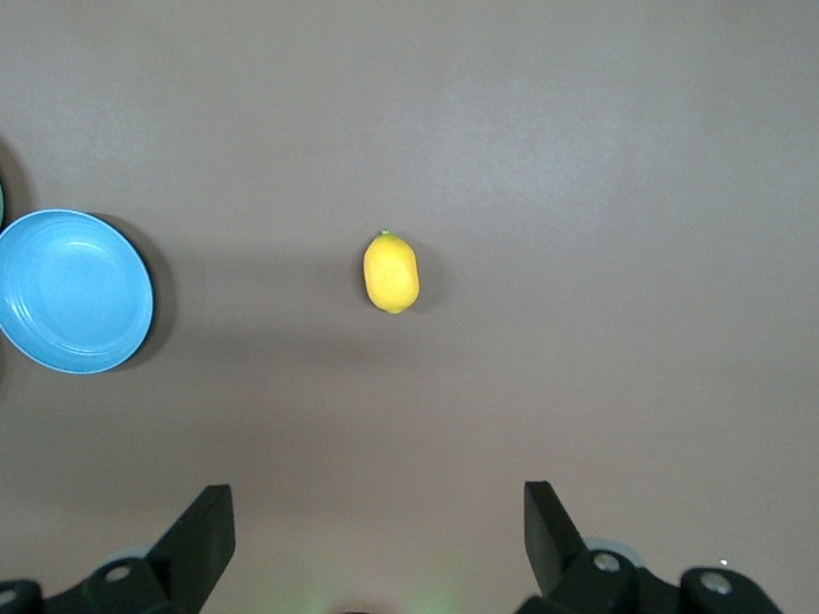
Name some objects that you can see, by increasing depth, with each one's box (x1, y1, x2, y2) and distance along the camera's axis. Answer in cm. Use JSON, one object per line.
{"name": "yellow lemon", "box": [363, 230, 420, 313], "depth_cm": 53.5}
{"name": "blue plate", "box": [0, 210, 154, 374], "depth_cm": 59.9}

